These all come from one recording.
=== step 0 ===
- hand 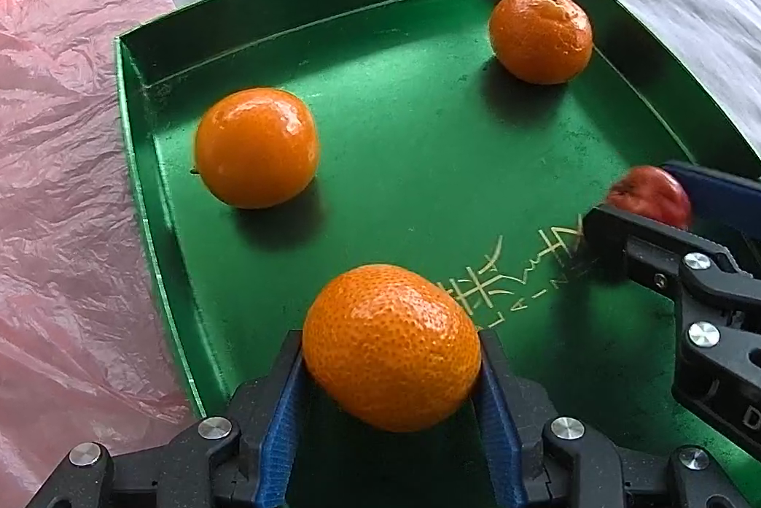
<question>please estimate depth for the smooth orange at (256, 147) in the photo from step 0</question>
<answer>12.8 cm</answer>
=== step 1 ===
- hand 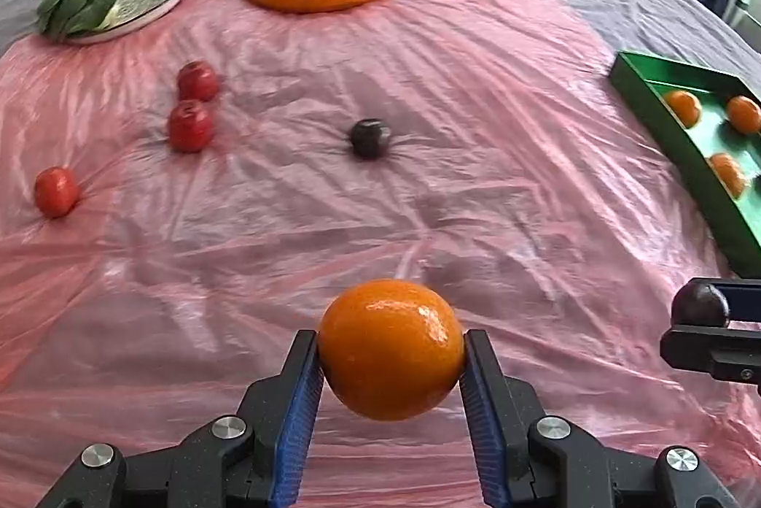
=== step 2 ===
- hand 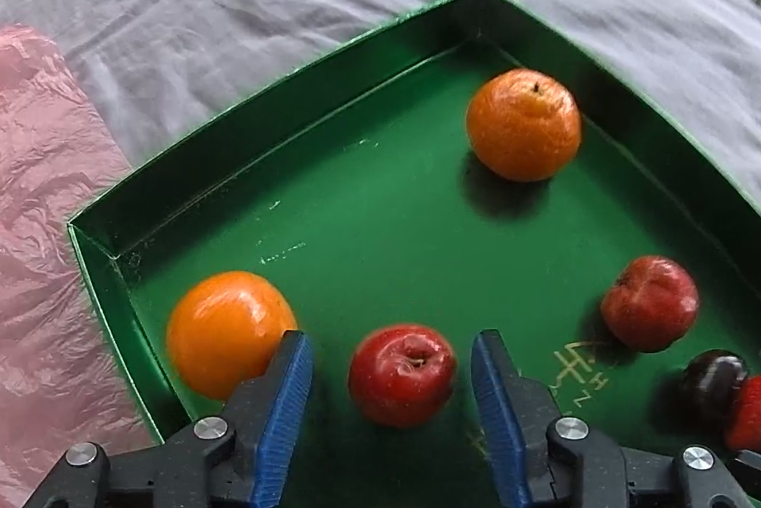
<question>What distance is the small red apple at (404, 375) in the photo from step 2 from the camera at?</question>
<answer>11.7 cm</answer>
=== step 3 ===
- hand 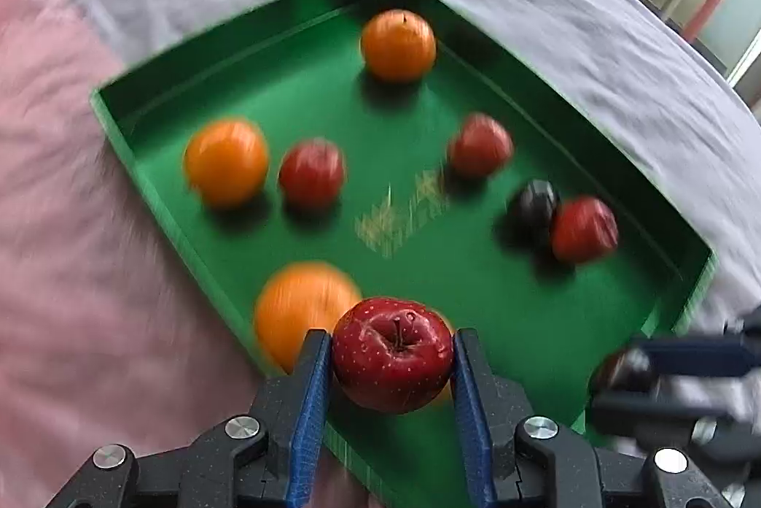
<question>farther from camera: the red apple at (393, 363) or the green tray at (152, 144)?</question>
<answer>the green tray</answer>
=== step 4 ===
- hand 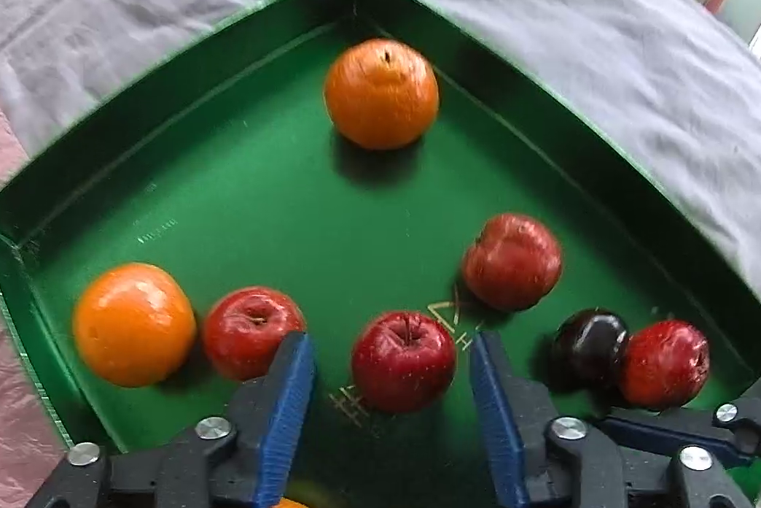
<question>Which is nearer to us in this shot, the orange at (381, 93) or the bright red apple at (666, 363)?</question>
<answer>the bright red apple</answer>
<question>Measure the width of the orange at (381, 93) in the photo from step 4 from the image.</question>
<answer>4.4 cm</answer>
